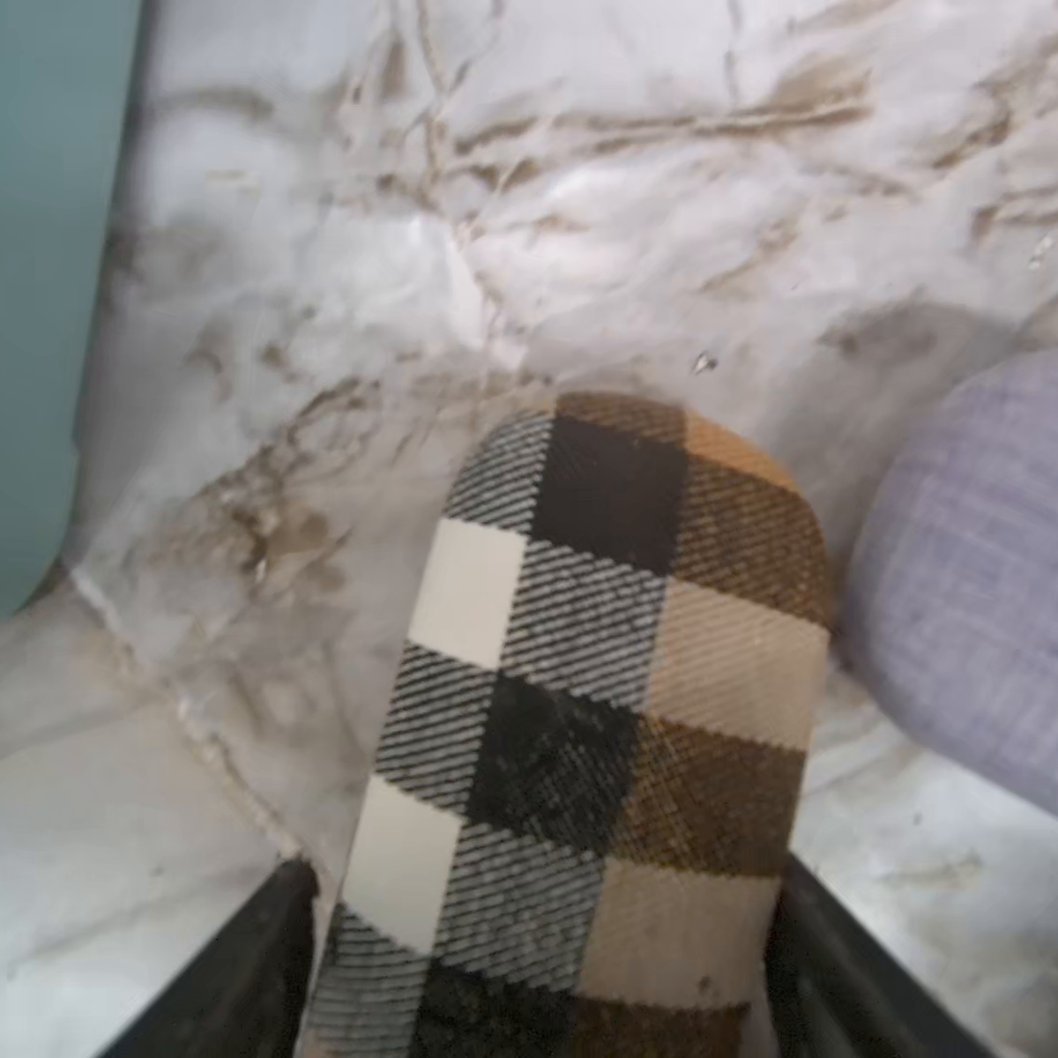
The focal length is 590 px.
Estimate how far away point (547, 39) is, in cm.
11.4
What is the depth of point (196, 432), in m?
0.114
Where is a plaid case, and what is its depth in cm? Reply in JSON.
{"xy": [552, 916], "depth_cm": 7.0}
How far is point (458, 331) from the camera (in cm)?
11.3
